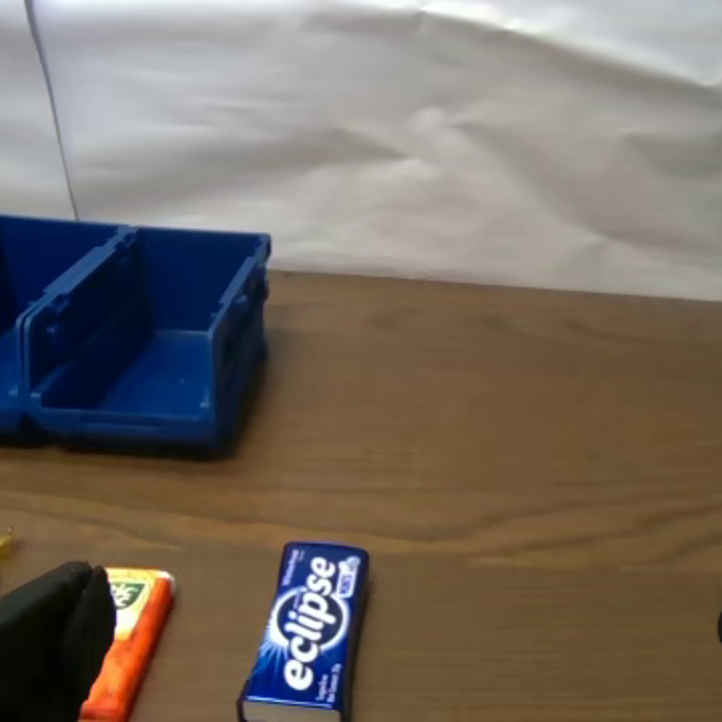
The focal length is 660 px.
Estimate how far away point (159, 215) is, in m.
0.591
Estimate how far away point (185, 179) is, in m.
0.574
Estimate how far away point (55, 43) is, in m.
0.523
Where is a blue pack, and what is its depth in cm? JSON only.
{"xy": [299, 678], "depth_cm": 23.5}
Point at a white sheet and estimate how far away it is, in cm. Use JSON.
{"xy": [714, 149], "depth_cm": 55.5}
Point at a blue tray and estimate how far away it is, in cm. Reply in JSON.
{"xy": [1, 321], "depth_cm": 46.0}
